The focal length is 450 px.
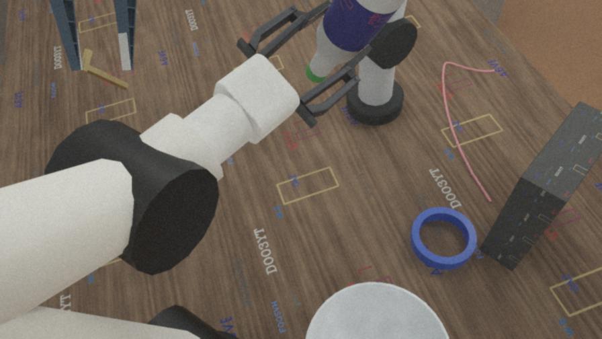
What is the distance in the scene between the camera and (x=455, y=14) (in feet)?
3.393

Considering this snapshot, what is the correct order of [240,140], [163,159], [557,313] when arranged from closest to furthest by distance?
1. [163,159]
2. [240,140]
3. [557,313]

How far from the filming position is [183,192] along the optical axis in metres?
0.369

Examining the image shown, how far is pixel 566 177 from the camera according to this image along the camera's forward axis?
53.5 cm

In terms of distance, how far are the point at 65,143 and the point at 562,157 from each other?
21.38 inches

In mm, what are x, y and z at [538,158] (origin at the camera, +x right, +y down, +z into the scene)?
(291, -14, 553)

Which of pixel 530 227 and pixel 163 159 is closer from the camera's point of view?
pixel 163 159

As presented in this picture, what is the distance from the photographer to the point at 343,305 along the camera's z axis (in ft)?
2.082

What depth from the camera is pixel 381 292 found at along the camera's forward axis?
2.060ft

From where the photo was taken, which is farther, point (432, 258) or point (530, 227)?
point (432, 258)

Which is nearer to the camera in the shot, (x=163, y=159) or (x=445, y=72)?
(x=163, y=159)

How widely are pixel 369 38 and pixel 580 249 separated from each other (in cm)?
49.5

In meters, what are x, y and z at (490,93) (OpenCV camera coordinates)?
(0.375, -0.149, 0.891)

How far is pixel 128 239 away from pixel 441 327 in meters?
0.415

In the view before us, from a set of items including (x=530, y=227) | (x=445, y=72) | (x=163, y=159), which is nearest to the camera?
(x=163, y=159)

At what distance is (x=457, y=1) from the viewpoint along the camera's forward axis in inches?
41.76

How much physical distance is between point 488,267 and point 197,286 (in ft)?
1.488

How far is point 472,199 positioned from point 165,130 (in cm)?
55.7

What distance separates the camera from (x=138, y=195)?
342mm

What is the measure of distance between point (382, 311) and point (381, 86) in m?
0.390

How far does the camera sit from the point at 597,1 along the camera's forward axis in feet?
6.687

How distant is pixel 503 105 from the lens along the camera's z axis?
0.872 metres

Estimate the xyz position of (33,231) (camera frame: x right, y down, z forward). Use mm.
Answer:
(-154, 36, 260)
